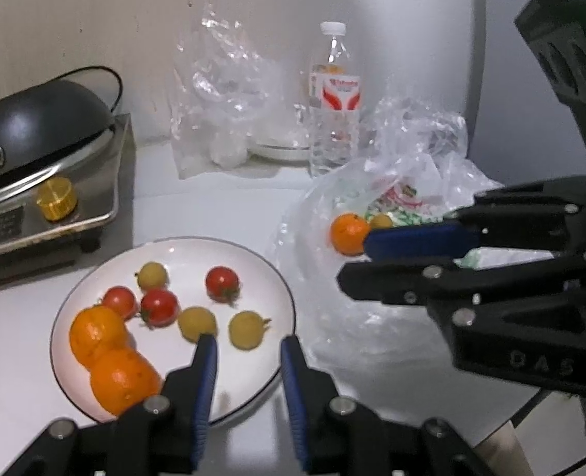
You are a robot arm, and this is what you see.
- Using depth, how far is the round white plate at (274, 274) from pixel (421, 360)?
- My estimate is 12.8 cm.
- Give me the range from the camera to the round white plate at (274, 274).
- About 23.6 cm.
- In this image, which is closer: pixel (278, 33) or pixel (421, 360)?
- I'd say pixel (421, 360).
